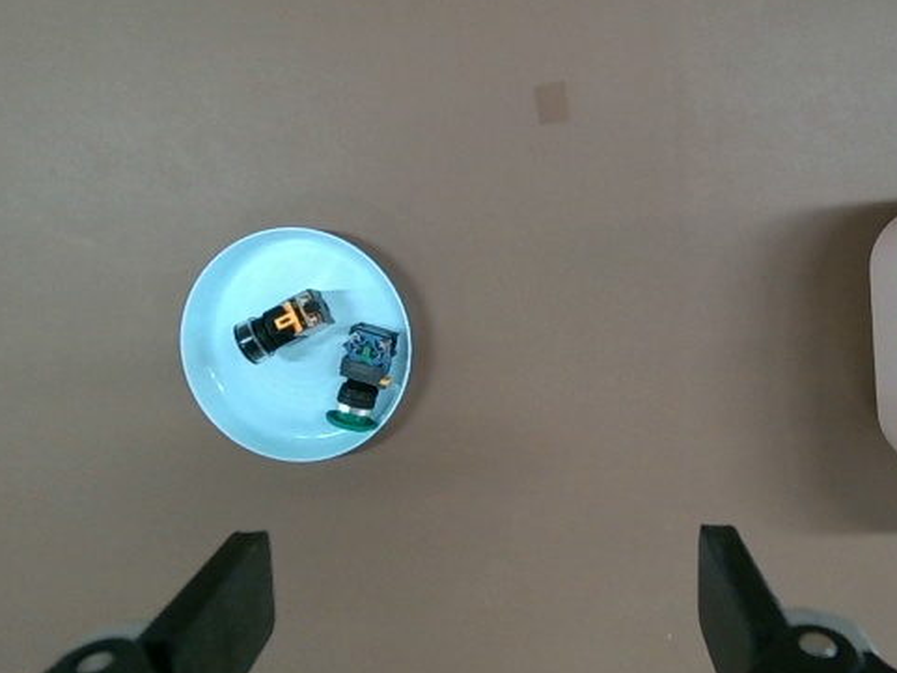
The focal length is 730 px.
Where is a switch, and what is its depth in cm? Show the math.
Position in the image: (284, 327)
Endpoints: (239, 348), (325, 302)
Size in pixels = sqrt((325 - 239)**2 + (348 - 302)**2) = 98 px
True size ~ 7.0 cm
Distance from the camera = focal length * true size / size in pixels = 730 * 7.0 / 98 = 52.1 cm
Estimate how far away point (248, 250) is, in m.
0.56
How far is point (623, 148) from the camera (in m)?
0.55
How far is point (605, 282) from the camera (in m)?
0.55
